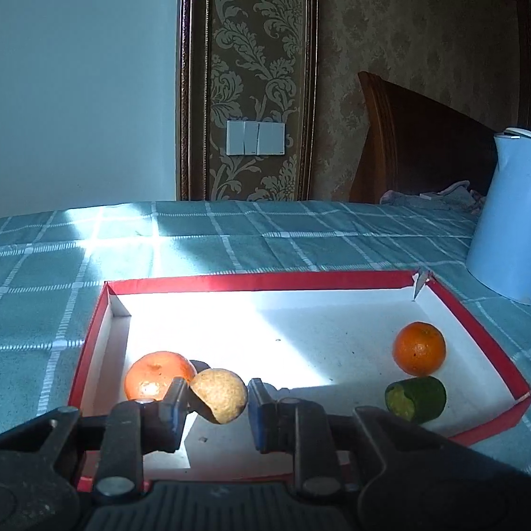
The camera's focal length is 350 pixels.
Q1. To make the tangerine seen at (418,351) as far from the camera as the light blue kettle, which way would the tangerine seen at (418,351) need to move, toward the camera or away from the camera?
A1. Away from the camera

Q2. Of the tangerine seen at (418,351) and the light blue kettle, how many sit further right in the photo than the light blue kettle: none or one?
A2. None

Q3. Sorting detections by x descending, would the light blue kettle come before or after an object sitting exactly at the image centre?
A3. Before

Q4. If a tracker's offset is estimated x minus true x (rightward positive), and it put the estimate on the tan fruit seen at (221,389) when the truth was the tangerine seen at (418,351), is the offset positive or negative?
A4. Negative

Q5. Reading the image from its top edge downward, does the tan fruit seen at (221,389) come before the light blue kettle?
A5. No

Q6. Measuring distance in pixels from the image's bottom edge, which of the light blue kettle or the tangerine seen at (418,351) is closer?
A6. The tangerine

